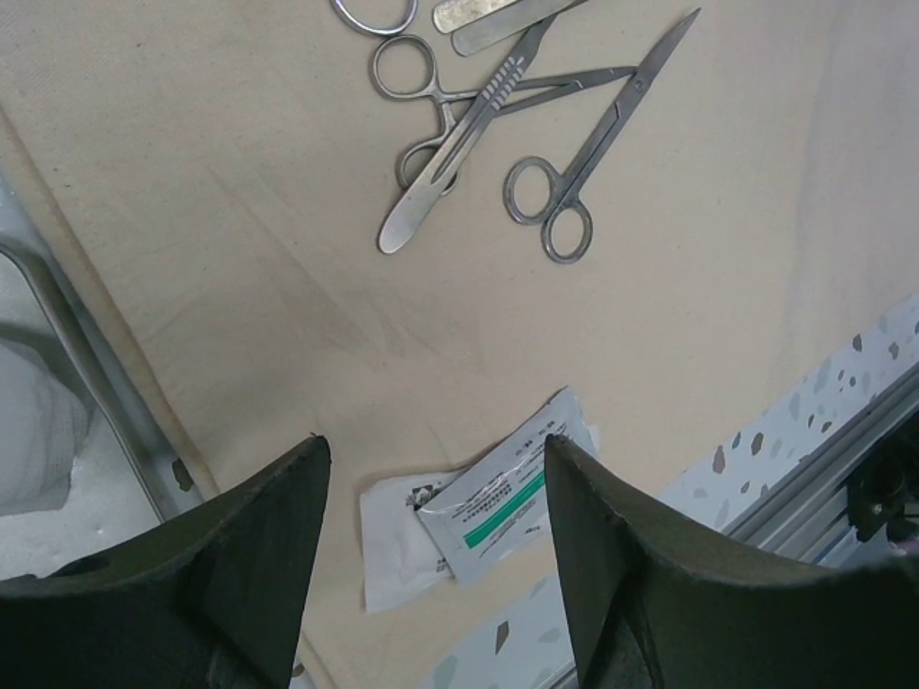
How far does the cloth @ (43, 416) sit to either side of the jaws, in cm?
Left by 10.8 centimeters.
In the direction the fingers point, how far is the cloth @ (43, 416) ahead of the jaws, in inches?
0.3 inches.
